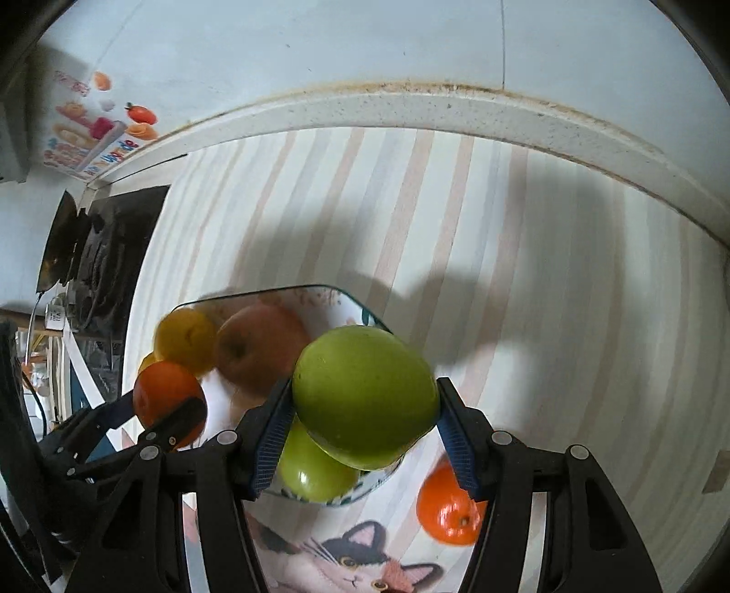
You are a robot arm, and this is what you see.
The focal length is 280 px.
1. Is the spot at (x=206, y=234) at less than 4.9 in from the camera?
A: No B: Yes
A
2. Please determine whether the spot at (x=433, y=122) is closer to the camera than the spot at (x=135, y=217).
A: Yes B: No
A
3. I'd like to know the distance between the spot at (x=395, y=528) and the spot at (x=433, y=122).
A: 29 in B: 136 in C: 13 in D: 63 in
C
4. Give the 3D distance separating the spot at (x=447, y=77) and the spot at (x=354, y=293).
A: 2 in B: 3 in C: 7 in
C
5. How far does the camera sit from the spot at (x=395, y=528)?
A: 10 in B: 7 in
B
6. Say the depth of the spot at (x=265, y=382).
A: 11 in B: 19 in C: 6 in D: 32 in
C
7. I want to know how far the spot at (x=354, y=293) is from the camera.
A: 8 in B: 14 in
A
